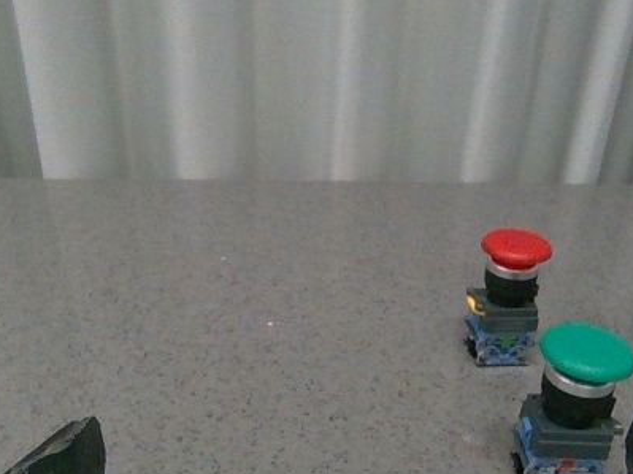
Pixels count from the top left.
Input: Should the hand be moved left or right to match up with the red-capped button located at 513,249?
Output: Right.
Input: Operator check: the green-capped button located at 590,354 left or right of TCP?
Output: Right.
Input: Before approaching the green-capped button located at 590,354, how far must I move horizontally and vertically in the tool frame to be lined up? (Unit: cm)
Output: 11 centimeters to the right; 8 centimeters down.
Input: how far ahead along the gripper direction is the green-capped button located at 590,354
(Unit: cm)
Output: 14 centimeters.
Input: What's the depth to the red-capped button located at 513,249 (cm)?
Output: 34 centimeters.
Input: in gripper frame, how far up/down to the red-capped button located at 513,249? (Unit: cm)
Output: 8 centimeters down.
